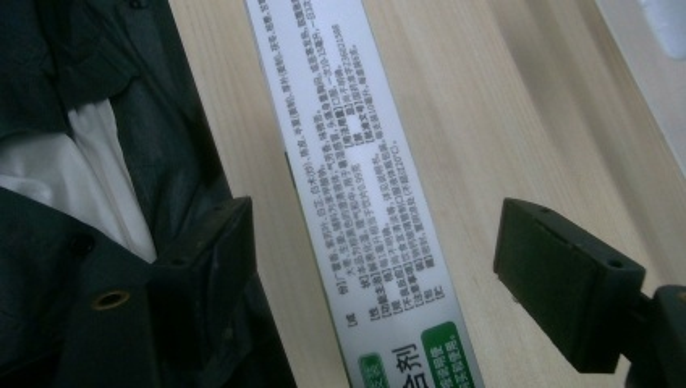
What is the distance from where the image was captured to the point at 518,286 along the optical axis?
92 mm

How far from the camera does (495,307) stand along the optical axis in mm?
167

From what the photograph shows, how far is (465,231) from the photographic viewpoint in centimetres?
17.1

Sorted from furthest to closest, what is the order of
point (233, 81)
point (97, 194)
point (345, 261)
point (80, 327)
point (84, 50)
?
point (84, 50), point (97, 194), point (233, 81), point (345, 261), point (80, 327)

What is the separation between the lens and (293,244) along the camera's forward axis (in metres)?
0.168

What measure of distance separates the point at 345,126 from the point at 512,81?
0.466 feet

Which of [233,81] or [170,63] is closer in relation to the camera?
[233,81]

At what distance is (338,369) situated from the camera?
161 mm

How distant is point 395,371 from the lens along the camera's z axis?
0.074 metres

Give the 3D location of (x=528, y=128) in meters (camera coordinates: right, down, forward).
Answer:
(0.095, -0.033, 0.180)

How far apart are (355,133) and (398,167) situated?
1.2 centimetres

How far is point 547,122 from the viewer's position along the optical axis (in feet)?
0.592

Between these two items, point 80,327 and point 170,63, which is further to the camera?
point 170,63

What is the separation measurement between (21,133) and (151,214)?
0.284ft

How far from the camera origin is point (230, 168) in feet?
0.558

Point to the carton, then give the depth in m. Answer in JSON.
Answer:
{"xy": [364, 202], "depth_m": 0.077}

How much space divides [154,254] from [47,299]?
0.062 meters

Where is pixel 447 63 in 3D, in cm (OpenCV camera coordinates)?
(5.4, -6.7, 18.2)
